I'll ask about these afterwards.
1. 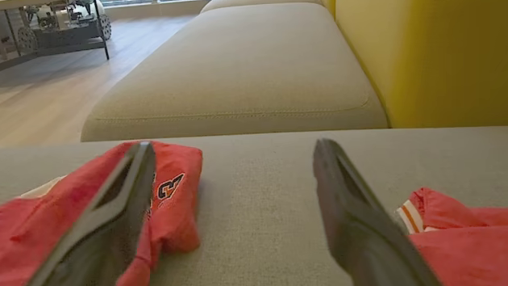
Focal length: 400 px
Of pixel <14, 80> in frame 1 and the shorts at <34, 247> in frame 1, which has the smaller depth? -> The shorts at <34, 247> in frame 1
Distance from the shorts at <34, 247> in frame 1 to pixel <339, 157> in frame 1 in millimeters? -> 227 mm
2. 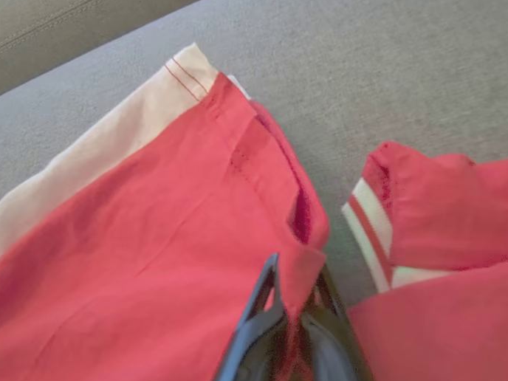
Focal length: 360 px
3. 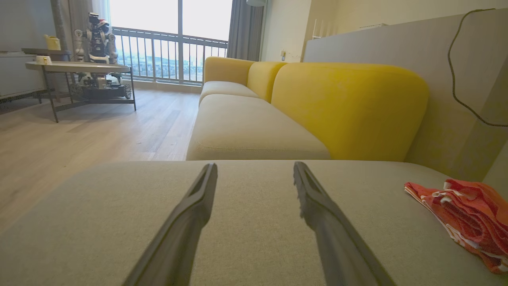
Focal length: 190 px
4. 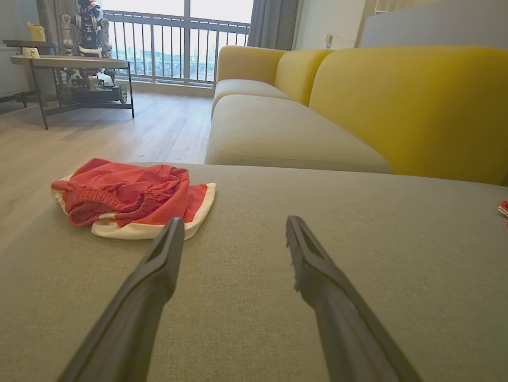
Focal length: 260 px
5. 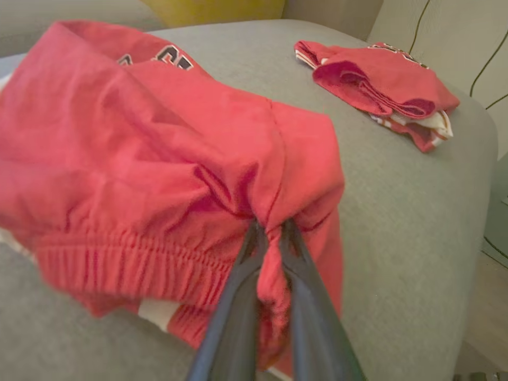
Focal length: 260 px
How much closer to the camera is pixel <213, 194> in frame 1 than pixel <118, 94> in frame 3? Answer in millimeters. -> 2044 mm
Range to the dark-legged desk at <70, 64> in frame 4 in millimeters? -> 1741 mm
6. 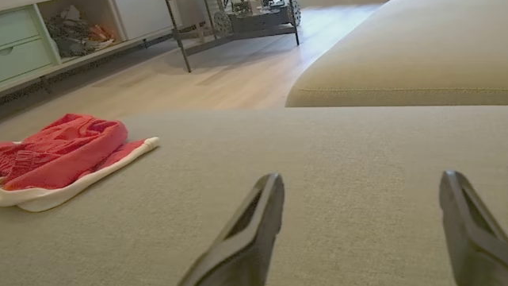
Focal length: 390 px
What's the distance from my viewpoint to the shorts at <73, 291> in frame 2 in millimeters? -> 145 mm
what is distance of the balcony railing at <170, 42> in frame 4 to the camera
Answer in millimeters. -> 3647 mm
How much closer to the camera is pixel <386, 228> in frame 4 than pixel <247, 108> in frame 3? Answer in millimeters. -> 828 mm
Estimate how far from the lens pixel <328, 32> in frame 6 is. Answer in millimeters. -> 2863 mm
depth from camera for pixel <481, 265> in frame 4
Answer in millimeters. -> 327 mm
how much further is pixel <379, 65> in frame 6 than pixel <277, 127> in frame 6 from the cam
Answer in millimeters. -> 232 mm
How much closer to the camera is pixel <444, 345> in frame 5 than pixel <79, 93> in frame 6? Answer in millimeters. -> 2326 mm
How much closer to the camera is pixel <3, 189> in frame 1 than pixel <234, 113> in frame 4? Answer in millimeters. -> 699 mm
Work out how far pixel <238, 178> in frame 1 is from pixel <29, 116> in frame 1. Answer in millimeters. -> 1629 mm
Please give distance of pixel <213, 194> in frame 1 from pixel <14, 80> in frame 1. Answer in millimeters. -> 2350 mm
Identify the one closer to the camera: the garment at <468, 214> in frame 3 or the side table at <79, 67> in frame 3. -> The garment
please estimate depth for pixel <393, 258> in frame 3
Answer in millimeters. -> 273 mm
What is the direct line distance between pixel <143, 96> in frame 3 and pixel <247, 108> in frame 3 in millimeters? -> 2434 mm
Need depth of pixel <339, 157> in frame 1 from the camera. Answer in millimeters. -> 99 mm
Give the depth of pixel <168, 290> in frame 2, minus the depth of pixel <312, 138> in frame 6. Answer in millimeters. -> -316 mm
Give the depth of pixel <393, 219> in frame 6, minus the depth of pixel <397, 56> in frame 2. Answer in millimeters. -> 113 mm
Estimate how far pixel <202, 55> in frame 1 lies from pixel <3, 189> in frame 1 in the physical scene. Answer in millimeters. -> 603 mm
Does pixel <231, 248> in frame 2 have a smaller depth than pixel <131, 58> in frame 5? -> Yes
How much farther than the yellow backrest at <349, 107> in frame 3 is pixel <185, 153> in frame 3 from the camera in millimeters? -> 597 mm
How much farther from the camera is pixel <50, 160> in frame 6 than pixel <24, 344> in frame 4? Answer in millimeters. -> 304 mm
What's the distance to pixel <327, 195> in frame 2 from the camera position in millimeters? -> 146 mm
